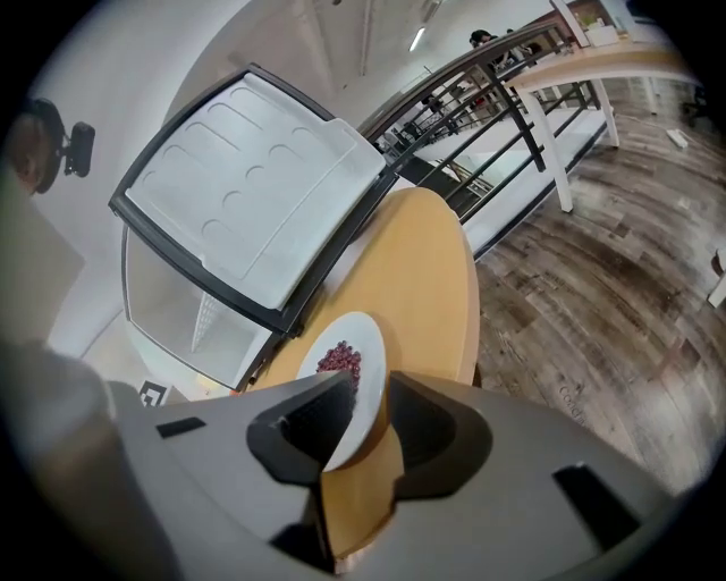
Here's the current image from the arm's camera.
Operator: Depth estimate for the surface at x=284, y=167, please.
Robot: About 244 mm
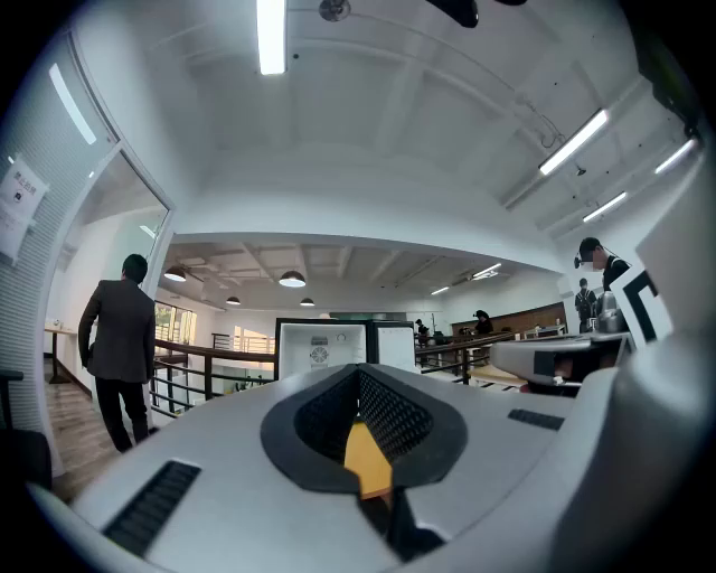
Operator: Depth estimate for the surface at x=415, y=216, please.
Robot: About 1955 mm
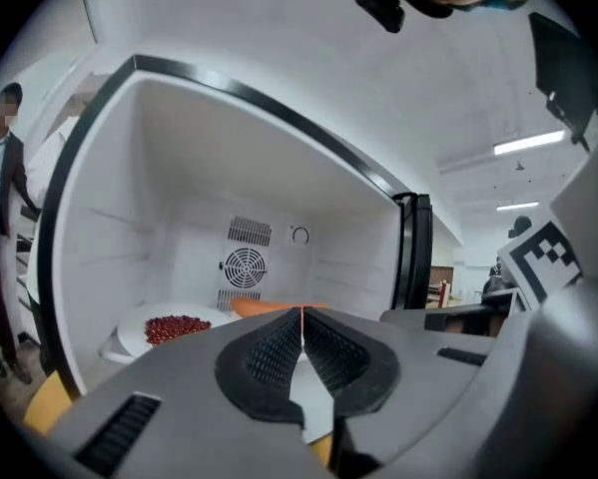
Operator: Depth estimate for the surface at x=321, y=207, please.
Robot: About 274 mm
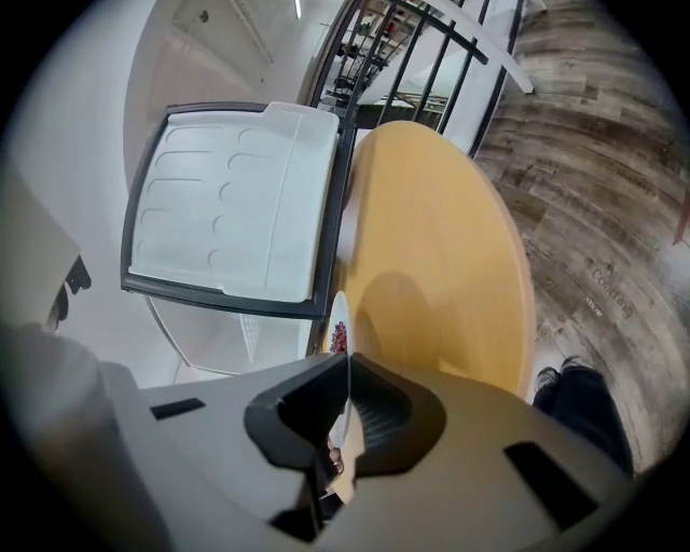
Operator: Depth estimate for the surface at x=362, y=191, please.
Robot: About 271 mm
